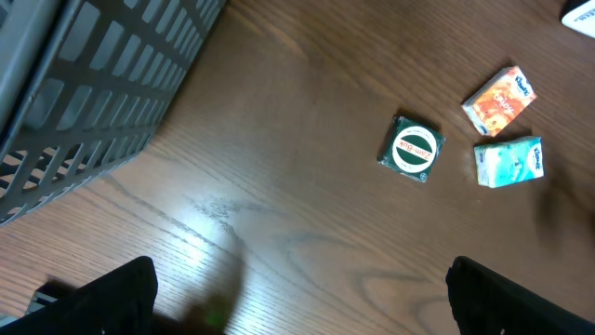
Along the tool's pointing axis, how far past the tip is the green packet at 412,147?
10.5 in
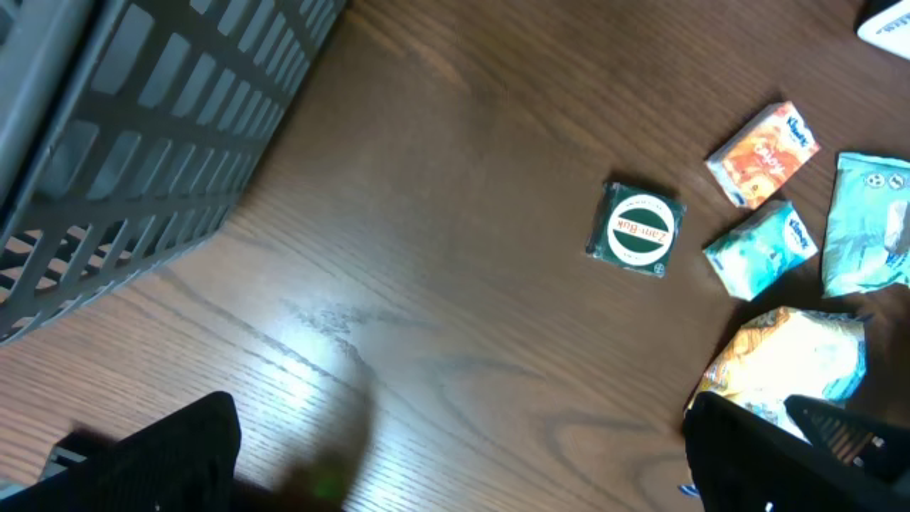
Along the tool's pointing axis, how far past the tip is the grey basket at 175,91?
4.2 in
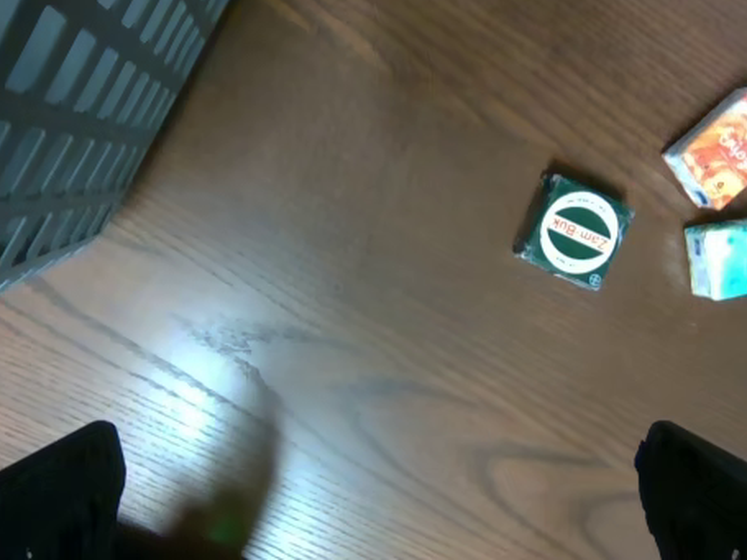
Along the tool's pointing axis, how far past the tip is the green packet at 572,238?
10.4 in
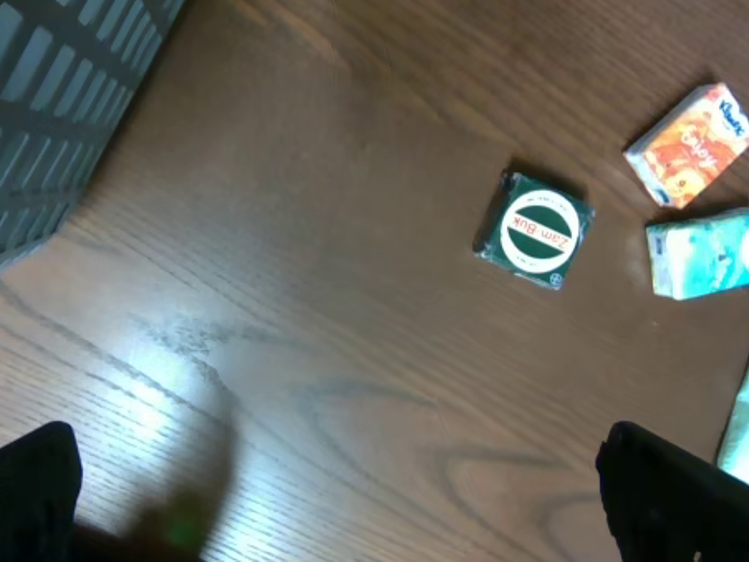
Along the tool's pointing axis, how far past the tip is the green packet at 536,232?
10.4 in
